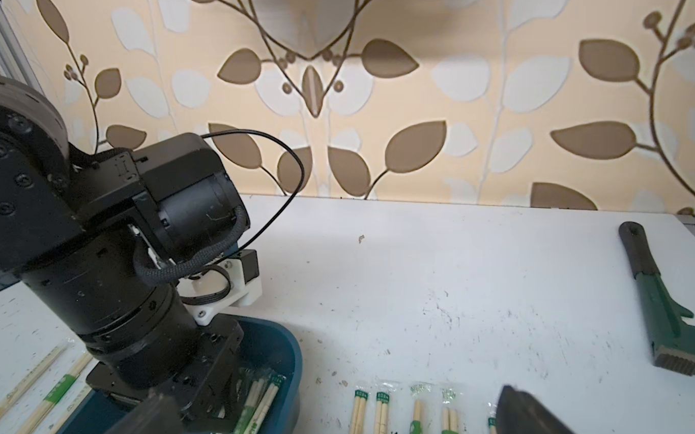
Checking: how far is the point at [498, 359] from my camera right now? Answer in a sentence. It's 34.4 cm away.
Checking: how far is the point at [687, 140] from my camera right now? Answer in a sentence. It's 48.3 cm away.
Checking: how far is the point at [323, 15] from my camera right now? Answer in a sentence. It's 50.7 cm away.
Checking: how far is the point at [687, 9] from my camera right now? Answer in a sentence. It's 42.3 cm away.
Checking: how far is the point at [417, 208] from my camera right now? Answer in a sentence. It's 57.9 cm away.
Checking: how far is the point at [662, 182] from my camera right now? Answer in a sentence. It's 51.4 cm away.
